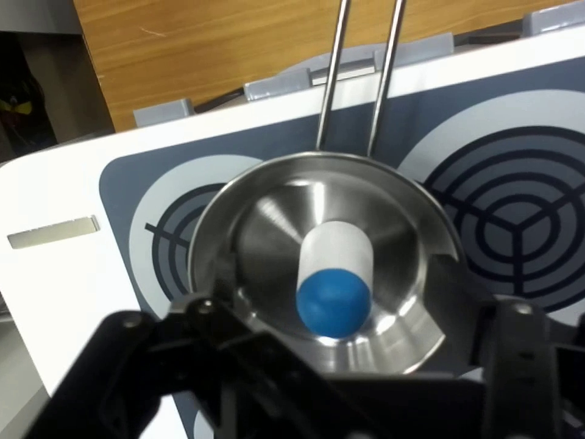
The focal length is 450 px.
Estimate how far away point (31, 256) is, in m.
0.26
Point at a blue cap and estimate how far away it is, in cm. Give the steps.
Position in the image: (334, 294)
Opposite edges: (333, 268), (333, 337)
Apparent span = 337 - 268 = 69 px
Actual span ~ 2.7 cm
Distance = focal length * actual span / apparent span = 450 * 2.7 / 69 = 17.6 cm
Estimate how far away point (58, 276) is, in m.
0.26
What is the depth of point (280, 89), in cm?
23.5
